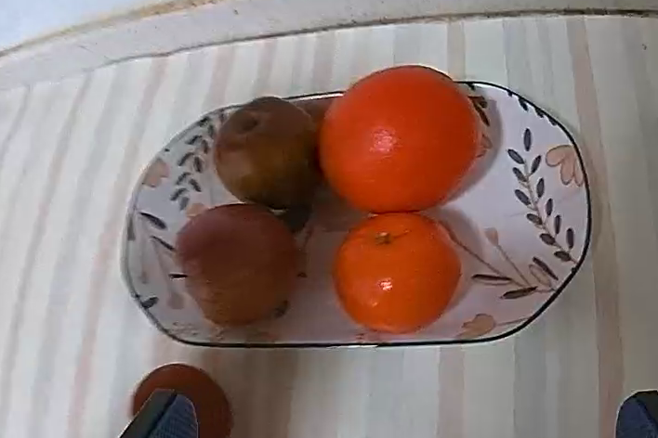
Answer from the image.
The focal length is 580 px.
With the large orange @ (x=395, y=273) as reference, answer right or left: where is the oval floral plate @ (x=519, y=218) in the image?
right
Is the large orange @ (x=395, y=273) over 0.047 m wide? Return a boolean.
true
